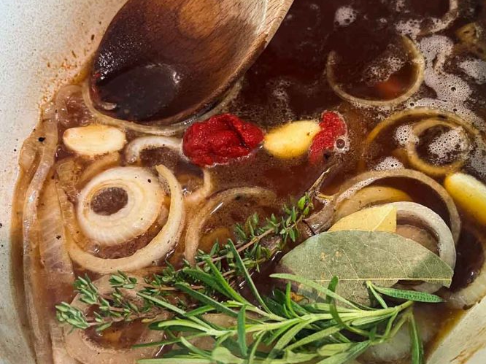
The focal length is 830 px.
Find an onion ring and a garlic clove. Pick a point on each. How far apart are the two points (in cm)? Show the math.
Onion ring: at (398, 173), depth ≈ 31.8 cm
Garlic clove: at (94, 139), depth ≈ 32.5 cm
Gap across the image ≈ 11.9 cm
Depth gap = 32.5 - 31.8 = 0.7 cm
Straight-line distance = sqrt(gap across the image^2 + depth gap^2) = sqrt(11.9^2 + 0.7^2) = 11.9 cm
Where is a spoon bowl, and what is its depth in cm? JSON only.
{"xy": [181, 39], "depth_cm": 33.7}
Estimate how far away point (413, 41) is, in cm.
34.4
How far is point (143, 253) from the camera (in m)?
0.301
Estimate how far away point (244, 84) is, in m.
0.343
